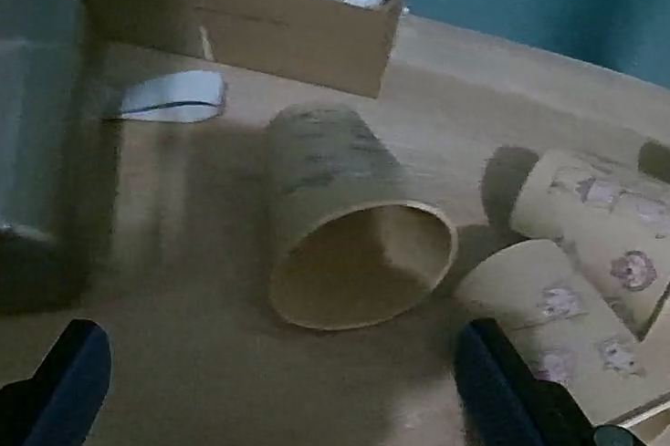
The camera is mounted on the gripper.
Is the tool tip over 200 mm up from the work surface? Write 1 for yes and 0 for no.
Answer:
0
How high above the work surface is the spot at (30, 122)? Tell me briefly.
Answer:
Its height is 71 mm.
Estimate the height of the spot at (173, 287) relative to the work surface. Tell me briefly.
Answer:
It's 0 mm up.
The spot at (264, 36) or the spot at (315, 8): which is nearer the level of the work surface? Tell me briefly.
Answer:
It's the spot at (264, 36).
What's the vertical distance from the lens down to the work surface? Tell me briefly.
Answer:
The camera is at 206 mm.
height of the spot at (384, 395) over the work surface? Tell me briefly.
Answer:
Its height is 0 mm.
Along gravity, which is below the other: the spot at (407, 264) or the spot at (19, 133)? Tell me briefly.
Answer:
It's the spot at (407, 264).
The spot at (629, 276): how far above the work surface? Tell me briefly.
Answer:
It's 45 mm up.
